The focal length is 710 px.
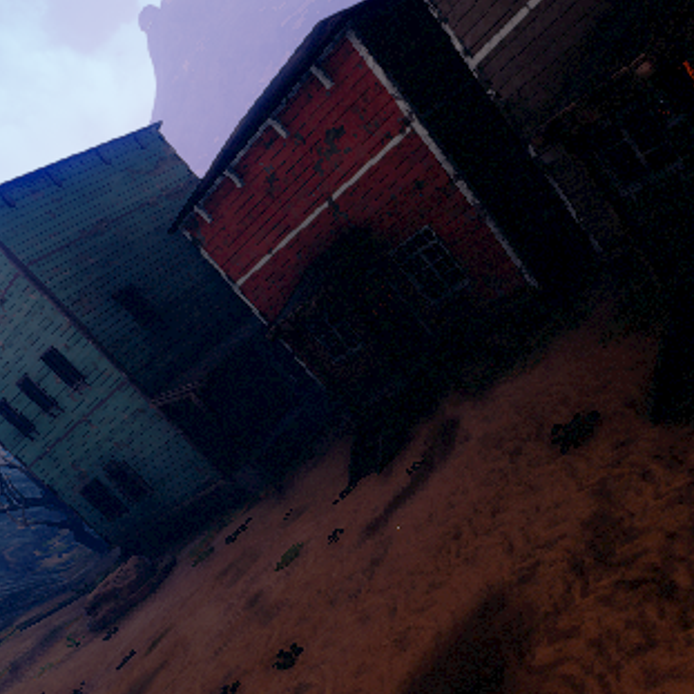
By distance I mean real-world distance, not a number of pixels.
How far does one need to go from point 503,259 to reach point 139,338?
12470 millimetres

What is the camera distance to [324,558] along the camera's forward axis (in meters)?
13.0

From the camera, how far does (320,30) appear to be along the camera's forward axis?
15.3m

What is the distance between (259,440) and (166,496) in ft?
13.1

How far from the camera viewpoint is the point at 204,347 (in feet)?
79.0

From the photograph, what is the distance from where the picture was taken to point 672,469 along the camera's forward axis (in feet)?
24.8

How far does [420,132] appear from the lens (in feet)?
46.2

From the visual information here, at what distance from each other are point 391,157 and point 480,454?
6476 mm

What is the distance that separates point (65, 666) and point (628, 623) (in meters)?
18.8

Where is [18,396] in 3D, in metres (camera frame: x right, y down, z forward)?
(-10.41, 1.76, 24.82)

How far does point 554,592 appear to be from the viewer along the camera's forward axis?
724cm

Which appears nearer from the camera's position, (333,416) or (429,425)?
(429,425)

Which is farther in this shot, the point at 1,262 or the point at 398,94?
the point at 1,262

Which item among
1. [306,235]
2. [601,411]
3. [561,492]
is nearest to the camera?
[561,492]

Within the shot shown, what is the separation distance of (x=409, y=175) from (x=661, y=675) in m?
11.3

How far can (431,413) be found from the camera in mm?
15190

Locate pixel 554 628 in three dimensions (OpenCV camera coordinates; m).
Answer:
(2.11, 2.87, 6.79)

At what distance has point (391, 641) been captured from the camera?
889cm

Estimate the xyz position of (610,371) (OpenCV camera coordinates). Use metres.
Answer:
(4.06, 0.39, 10.53)

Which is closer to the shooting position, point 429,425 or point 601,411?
point 601,411

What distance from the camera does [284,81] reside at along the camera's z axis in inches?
620

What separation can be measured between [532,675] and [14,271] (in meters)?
19.3

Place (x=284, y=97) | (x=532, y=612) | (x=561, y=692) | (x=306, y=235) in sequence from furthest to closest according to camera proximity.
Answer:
(x=306, y=235) > (x=284, y=97) > (x=532, y=612) > (x=561, y=692)
